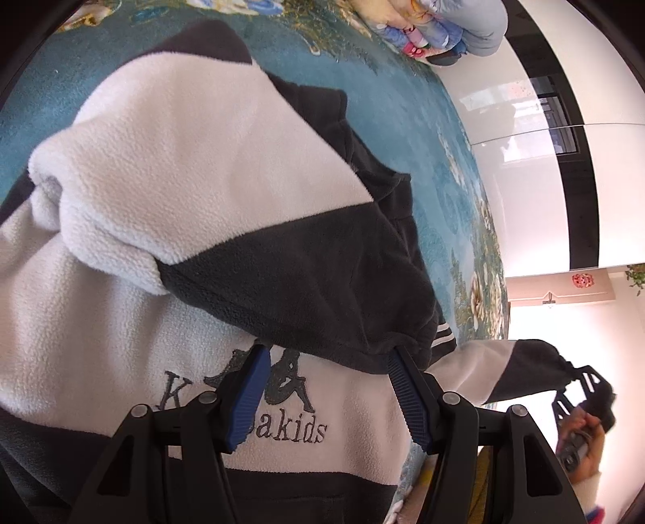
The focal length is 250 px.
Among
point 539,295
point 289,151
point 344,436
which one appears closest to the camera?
point 289,151

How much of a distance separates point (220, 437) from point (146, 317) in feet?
0.237

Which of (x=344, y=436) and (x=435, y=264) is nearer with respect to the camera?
(x=344, y=436)

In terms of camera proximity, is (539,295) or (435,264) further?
(539,295)

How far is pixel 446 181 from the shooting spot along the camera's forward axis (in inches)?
19.49

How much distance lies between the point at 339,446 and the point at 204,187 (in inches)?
8.27

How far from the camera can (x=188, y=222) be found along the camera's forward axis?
8.5 cm

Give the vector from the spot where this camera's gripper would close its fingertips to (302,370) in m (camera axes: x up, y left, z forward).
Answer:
(-0.027, 0.016, 0.037)

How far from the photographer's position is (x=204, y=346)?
0.121 metres

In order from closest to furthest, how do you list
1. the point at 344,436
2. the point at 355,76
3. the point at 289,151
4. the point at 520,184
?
the point at 289,151 < the point at 344,436 < the point at 355,76 < the point at 520,184

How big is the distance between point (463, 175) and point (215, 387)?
0.861m

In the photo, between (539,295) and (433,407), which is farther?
(539,295)

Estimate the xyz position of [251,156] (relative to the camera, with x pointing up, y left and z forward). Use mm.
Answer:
(69, 40, 118)

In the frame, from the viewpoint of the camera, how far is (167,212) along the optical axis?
0.077 metres

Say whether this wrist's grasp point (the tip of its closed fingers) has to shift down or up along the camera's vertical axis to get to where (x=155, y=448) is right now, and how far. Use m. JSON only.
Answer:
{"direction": "down", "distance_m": 0.018}

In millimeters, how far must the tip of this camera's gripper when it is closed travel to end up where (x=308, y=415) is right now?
72

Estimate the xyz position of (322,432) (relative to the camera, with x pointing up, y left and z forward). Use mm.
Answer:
(-117, 3, 170)

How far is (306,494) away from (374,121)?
0.433 metres

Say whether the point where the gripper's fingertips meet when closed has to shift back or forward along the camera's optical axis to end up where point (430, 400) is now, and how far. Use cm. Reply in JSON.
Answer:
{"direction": "back", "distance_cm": 5.5}

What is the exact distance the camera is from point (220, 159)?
0.327 feet

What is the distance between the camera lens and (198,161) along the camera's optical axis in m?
0.088

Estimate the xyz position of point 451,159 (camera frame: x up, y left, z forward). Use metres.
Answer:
(0.361, -0.366, 0.588)

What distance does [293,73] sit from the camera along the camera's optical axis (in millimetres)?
194

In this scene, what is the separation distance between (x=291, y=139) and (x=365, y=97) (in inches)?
9.58

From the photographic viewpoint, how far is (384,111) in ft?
1.069

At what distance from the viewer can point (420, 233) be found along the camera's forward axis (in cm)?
34.6
